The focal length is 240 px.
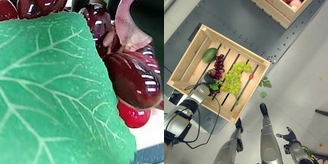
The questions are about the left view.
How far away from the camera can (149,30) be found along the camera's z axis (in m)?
0.07

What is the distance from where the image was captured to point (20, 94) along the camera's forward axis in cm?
8.3

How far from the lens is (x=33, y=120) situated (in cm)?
8.2

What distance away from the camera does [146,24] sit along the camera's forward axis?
0.07m

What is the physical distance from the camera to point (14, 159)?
0.07 m
